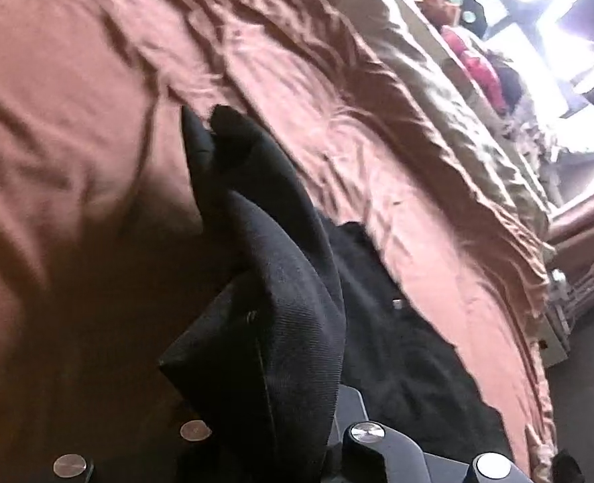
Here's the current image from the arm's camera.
Determine whether the spot at column 450, row 93 is positioned farther from the camera than the spot at column 313, row 176.

Yes.

Need to know how much deeper the spot at column 452, row 5 is than the spot at column 88, row 354.

151 cm, approximately.

Tell me how far into the scene the spot at column 112, row 89 sits, measured from the camera.

32 cm.

Can you measure the spot at column 313, row 176 to the spot at column 112, row 89?

~27 cm

